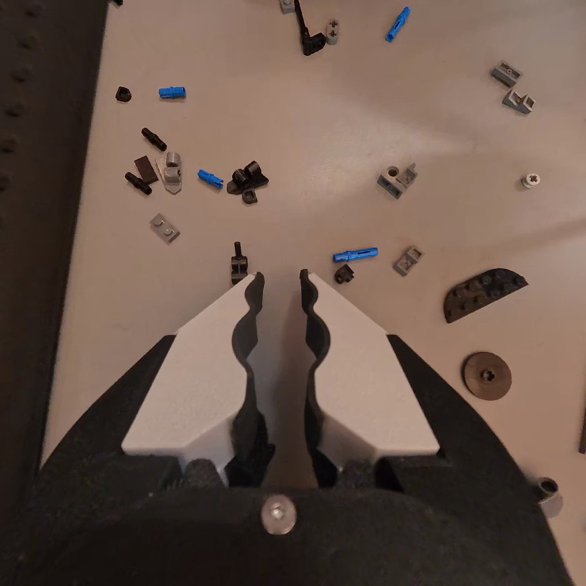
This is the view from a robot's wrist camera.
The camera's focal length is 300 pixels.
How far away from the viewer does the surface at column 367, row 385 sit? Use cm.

~7.7 cm

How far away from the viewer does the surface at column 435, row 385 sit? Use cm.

~7.8 cm

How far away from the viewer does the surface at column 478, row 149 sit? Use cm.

~18.8 cm

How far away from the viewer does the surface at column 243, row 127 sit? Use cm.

~18.7 cm

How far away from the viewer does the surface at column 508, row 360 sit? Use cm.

~16.1 cm

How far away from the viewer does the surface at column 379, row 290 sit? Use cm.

~16.7 cm

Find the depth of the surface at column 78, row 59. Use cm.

~17.9 cm

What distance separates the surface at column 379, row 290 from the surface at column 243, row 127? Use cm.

~12.7 cm

